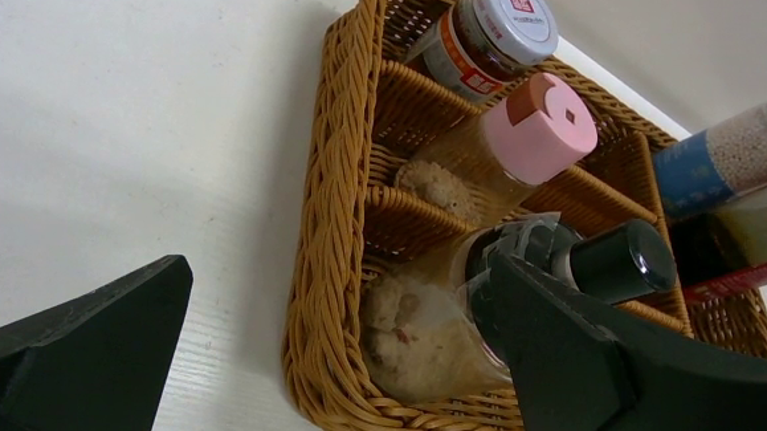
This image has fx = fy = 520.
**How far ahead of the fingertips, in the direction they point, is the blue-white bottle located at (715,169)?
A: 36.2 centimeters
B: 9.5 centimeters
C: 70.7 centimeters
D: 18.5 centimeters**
D: 18.5 centimeters

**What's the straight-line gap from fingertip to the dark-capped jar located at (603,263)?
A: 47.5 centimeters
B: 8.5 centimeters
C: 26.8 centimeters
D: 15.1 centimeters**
B: 8.5 centimeters

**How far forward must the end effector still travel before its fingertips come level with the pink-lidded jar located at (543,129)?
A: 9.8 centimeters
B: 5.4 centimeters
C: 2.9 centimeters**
A: 9.8 centimeters

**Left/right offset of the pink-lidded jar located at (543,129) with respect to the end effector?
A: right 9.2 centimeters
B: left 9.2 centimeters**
A: right 9.2 centimeters

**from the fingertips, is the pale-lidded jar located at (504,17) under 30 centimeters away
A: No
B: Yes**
B: Yes

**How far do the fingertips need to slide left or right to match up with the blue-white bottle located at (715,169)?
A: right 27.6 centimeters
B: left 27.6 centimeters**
A: right 27.6 centimeters

